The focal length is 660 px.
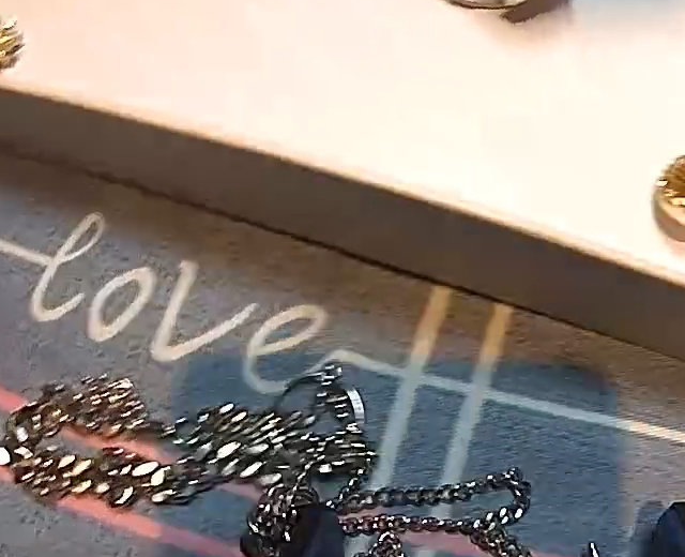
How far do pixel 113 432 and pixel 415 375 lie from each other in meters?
0.062

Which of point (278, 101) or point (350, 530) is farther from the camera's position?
point (278, 101)

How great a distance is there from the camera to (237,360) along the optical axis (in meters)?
0.129

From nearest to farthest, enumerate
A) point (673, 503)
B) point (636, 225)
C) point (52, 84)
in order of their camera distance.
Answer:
point (673, 503) → point (636, 225) → point (52, 84)

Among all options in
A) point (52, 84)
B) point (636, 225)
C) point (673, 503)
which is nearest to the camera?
point (673, 503)

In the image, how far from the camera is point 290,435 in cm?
12.5

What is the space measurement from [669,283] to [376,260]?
5.9 cm

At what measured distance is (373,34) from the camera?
148 mm

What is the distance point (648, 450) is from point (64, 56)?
16.5cm

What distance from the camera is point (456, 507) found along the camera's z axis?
118 millimetres

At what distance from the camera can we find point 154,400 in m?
0.127

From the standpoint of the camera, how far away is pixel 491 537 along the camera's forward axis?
0.379 feet

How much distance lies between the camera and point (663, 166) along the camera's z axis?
0.441 ft

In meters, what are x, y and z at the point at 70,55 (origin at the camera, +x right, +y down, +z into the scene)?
(-0.072, -0.057, 0.153)

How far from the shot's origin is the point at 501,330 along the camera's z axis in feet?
0.420

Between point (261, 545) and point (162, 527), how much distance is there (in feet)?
0.066

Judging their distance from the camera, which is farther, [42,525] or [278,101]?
[278,101]

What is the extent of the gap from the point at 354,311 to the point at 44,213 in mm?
75

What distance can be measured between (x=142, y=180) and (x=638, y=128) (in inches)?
4.33

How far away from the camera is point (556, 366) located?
0.124 m

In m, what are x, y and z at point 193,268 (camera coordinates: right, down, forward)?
(-0.031, -0.002, 0.134)

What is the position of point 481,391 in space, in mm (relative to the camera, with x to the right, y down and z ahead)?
(27, 22, 125)

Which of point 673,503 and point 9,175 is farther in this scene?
point 9,175
